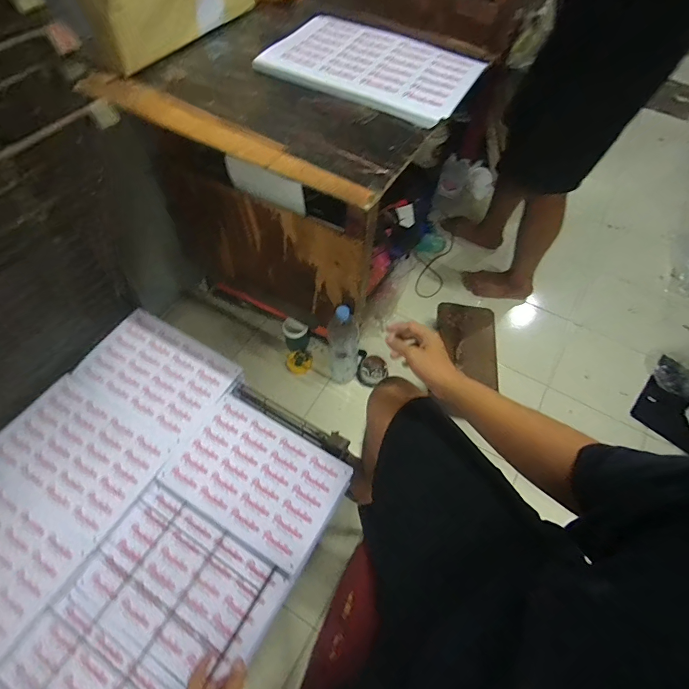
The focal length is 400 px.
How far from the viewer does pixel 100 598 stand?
691 mm

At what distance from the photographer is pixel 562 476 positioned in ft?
1.52

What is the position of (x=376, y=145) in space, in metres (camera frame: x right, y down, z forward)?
(0.048, -0.296, 0.591)

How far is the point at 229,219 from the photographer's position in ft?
3.33

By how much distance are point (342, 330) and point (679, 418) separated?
1049 mm

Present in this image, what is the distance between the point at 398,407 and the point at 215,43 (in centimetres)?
73.0

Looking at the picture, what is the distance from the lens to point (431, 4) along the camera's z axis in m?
0.78

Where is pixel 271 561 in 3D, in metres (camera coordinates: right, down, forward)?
(-0.132, 0.391, 0.717)

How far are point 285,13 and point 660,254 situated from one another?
1.60 m

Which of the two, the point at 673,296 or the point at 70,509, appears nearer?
the point at 70,509

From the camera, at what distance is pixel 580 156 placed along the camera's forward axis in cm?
120.7

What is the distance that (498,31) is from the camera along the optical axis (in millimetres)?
743

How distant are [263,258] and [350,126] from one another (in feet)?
1.72

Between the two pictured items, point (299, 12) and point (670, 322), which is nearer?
point (299, 12)

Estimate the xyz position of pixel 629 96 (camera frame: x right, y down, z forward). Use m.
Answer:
(0.690, -0.601, 0.962)

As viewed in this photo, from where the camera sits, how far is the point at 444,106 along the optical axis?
2.014 ft

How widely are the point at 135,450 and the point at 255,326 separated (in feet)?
2.05

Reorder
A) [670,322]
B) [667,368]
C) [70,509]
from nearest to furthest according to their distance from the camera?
[70,509] → [667,368] → [670,322]

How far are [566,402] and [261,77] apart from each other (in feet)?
3.97

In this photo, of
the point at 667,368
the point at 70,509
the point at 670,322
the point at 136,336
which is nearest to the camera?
the point at 70,509

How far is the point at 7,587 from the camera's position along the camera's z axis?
67.4 centimetres

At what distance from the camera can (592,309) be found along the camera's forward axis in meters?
1.45

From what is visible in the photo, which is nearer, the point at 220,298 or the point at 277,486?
the point at 277,486
